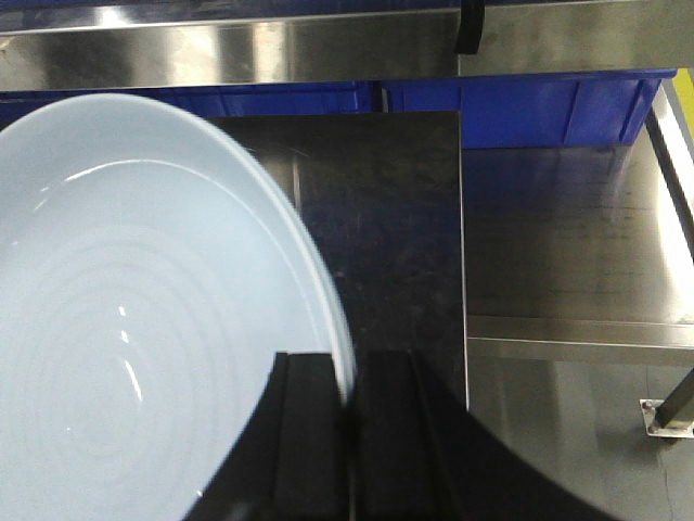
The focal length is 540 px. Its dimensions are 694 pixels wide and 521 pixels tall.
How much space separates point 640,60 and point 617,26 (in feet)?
0.106

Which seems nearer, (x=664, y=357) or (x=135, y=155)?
(x=135, y=155)

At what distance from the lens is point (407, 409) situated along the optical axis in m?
0.093

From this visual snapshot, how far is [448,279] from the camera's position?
0.331 m

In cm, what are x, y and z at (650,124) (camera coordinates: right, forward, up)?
(51.1, 91.2, 20.0)

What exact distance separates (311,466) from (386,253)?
0.893 ft

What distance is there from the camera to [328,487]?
0.076 meters

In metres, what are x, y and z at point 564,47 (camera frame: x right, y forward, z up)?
(0.146, 0.363, 0.131)

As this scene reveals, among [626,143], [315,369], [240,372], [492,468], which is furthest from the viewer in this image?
[626,143]

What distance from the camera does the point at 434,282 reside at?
331mm

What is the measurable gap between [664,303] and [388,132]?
1.753 ft

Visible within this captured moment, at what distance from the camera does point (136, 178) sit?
0.645 ft

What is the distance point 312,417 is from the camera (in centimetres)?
9.2

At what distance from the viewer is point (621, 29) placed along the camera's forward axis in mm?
351

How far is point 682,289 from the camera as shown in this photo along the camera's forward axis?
0.748m

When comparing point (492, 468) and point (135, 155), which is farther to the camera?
point (135, 155)

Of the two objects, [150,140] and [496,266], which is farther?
[496,266]

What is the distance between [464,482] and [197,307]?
0.433 feet

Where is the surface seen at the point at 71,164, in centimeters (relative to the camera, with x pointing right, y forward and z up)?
(-10.3, 20.1, 2.9)

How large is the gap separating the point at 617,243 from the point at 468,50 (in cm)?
56.3

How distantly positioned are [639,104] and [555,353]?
0.439 metres

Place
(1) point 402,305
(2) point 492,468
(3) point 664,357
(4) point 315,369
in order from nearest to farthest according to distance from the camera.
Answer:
(2) point 492,468, (4) point 315,369, (1) point 402,305, (3) point 664,357

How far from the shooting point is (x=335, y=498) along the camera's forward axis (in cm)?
7.4
